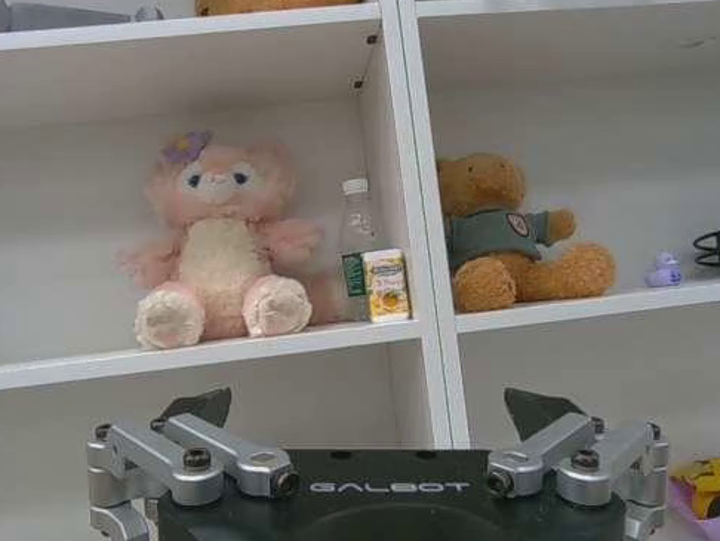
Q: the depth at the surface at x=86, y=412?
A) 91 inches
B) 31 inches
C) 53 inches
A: B
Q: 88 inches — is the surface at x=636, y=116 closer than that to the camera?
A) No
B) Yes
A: B
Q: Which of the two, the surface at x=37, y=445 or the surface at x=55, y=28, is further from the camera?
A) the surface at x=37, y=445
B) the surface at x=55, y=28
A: A
